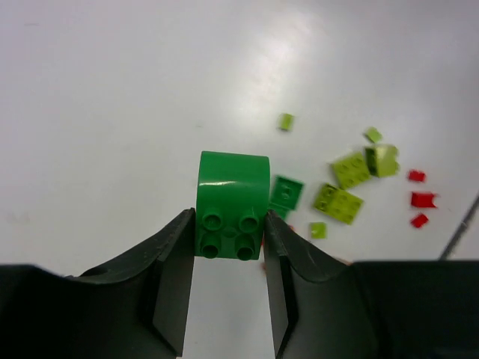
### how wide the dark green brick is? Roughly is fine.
About 0.03m.

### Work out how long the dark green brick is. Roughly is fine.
About 0.05m.

